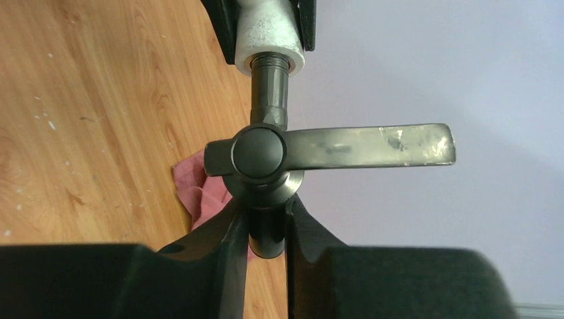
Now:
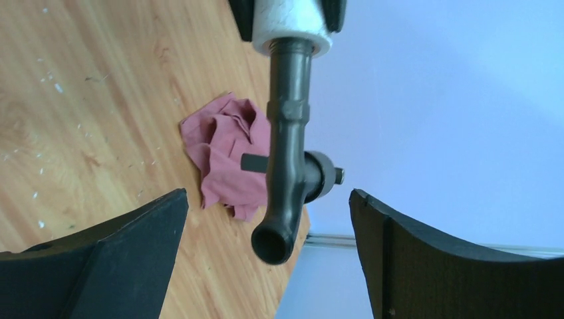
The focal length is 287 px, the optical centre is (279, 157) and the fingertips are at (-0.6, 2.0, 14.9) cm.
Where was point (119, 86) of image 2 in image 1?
[113, 127]
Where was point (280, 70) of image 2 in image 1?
[260, 82]
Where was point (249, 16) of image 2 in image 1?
[233, 40]
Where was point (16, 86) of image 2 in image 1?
[8, 120]
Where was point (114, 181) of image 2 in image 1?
[98, 223]
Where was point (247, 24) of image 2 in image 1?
[231, 49]
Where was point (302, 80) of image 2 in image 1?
[280, 91]
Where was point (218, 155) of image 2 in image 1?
[210, 199]
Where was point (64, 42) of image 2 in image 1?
[64, 83]
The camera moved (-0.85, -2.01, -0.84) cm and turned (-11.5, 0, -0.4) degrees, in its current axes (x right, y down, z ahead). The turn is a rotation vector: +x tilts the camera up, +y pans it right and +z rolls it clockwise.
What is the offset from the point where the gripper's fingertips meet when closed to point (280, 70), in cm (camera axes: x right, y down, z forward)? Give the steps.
In image 1: (260, 82)
Lens distortion: small
Without the rotation = (260, 82) rotated by (11.5, 0, 0.4) degrees = (259, 16)
Disparity in y = 16 - 70 = -54 px
Pixels from centre = 16 - 157 = -141 px
Depth = (focal length * move down - pixels from centre * move ahead) / disparity = (287 * (-2.01) - (-141) * (-0.84)) / (-54) = (-576.87 - 118.44) / (-54) = -695.31 / (-54) = 12.9 cm
Right of the camera = (x - centre x) * depth / focal length = (280 - 279) * 12.9 / 287 = 0.0 cm
Down from the camera = (y - centre y) * depth / focal length = (70 - 157) * 12.9 / 287 = -3.9 cm
From the fingertips = (right, down, depth) - fingertips = (0.0, -3.9, 12.9) - (-0.6, 2.0, 14.9) = (0.6, -5.9, -2.0) cm
Is that point where the fingertips would close? no
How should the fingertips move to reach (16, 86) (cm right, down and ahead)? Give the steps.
In image 1: (8, 120)
Lens distortion: small
Without the rotation = (8, 120) rotated by (11.5, 0, 0.4) degrees = (-5, 57)
Disparity in y = 57 - 86 = -29 px
Pixels from centre = 57 - 157 = -100 px
Depth = (focal length * move down - pixels from centre * move ahead) / disparity = (287 * (-2.01) - (-100) * (-0.84)) / (-29) = (-576.87 - 84) / (-29) = -660.87 / (-29) = 22.8 cm
Right of the camera ≈ -21.2 cm
Down from the camera ≈ -5.8 cm
From the fingertips = (right, down, depth) - fingertips = (-21.2, -5.8, 22.8) - (-0.6, 2.0, 14.9) = (-20.6, -7.8, 7.9) cm
Is that point where the fingertips would close? no
